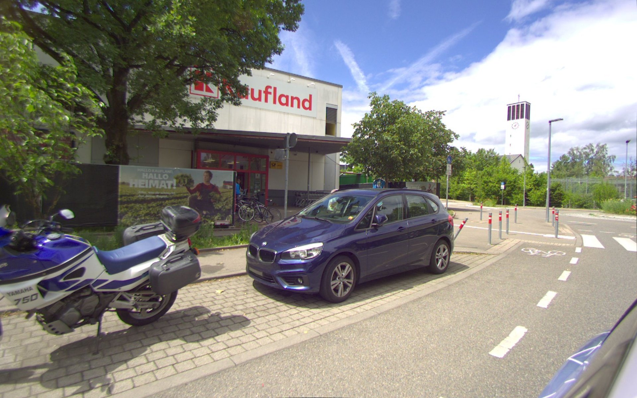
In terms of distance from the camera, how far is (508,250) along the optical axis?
8863 mm

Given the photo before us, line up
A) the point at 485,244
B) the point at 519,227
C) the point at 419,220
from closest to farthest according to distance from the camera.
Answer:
the point at 419,220, the point at 485,244, the point at 519,227

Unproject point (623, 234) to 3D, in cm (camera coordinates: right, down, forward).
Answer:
(1201, 147, 1279)

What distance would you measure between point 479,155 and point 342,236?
64710mm

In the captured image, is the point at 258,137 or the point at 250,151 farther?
the point at 250,151

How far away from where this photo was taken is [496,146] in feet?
205

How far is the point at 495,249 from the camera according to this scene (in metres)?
8.87

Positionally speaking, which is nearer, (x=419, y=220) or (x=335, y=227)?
(x=335, y=227)

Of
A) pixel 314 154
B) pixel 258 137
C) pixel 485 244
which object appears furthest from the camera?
pixel 314 154

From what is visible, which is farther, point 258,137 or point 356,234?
point 258,137

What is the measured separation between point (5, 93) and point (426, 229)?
7634 mm

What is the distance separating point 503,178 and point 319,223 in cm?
4985

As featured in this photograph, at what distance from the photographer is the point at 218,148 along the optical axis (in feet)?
78.5

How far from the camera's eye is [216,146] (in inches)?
938

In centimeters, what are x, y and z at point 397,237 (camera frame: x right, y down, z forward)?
(135, 66, 534)

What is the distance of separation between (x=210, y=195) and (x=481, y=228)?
10708 millimetres

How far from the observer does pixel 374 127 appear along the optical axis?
19.1 meters

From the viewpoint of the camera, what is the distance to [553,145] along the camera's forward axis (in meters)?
16.8

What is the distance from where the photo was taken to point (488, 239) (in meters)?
10.5

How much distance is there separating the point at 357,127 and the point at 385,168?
270 centimetres

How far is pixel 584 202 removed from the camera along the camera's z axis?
41.8m

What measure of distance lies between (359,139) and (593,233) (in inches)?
471

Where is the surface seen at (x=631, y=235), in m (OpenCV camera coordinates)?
(11.81, 1.46, 12.26)
